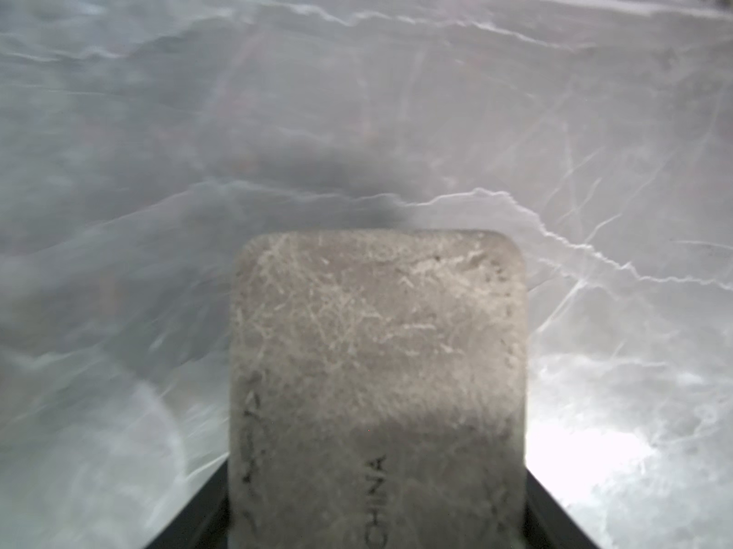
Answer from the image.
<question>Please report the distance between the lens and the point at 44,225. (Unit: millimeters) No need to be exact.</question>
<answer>176 mm</answer>
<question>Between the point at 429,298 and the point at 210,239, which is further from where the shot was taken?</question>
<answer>the point at 210,239</answer>
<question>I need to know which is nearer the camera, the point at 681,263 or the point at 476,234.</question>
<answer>the point at 476,234</answer>
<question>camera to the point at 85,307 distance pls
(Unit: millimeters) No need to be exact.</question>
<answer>170 mm</answer>
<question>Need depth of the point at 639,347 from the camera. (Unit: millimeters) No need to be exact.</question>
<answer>131 mm</answer>
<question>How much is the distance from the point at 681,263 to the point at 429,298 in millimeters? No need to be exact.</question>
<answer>145 mm</answer>
